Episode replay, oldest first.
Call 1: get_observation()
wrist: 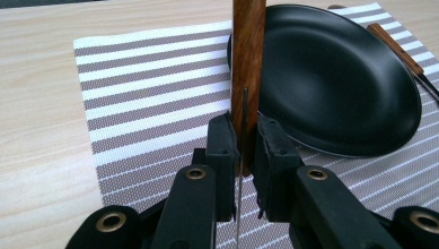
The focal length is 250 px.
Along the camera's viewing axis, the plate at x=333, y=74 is 28.1 cm out.
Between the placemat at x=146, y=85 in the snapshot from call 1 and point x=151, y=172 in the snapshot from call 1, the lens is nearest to point x=151, y=172 in the snapshot from call 1.
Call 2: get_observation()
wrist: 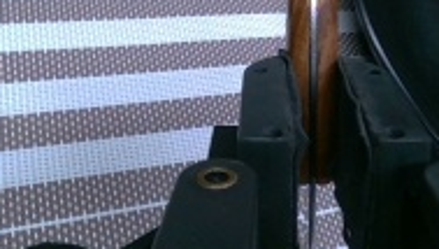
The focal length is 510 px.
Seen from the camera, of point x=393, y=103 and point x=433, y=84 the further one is point x=433, y=84.
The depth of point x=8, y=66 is 16.7 cm.
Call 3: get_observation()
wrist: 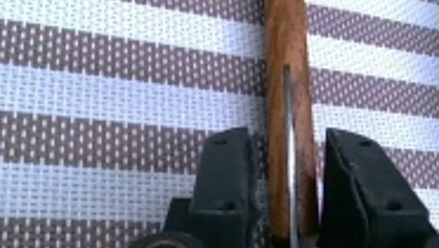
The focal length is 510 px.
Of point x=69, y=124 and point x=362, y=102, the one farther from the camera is point x=362, y=102.
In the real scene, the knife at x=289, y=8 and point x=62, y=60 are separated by 5.2 cm, point to point.
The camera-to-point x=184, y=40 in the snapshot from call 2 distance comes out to 18.5 cm.
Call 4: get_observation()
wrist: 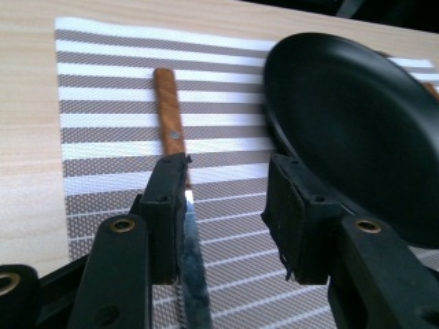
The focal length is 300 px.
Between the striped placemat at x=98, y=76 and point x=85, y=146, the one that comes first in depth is point x=85, y=146.
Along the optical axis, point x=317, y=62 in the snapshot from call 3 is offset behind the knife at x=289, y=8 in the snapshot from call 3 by 2.5 cm.
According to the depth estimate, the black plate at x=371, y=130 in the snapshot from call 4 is 27.3 cm from the camera.
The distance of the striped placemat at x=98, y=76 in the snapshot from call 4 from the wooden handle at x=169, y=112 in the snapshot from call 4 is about 5.7 cm.
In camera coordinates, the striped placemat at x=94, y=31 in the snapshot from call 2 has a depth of 17.9 cm.
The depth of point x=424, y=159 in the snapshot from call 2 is 7.6 cm.
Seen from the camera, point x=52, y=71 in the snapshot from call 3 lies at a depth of 11.6 cm.
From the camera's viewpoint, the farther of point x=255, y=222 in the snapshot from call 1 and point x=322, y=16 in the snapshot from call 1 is point x=322, y=16 in the snapshot from call 1.
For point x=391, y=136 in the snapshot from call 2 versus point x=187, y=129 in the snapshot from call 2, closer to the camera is point x=391, y=136 in the snapshot from call 2.
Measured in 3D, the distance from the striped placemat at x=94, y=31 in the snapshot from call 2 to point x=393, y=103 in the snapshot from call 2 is 12.2 cm.
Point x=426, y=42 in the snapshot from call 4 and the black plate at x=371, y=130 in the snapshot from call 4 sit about 28.7 cm from each other.
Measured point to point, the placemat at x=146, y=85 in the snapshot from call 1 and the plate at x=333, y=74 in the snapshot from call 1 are 20.9 cm apart.
